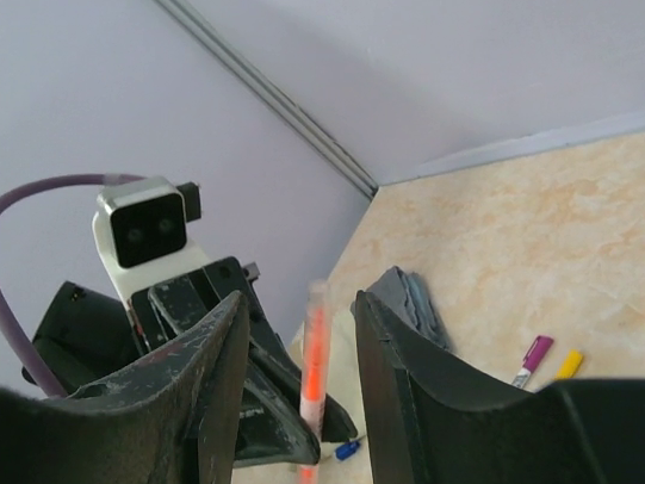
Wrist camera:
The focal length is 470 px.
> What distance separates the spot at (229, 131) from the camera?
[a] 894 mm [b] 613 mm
[a]
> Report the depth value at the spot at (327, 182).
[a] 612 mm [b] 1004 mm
[b]
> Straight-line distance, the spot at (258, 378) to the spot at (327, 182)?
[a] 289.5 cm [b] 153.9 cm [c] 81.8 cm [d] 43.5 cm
[c]
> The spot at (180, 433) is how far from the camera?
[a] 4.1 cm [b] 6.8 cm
[b]
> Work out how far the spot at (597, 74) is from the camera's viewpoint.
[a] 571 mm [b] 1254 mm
[a]
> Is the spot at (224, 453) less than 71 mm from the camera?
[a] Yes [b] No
[b]
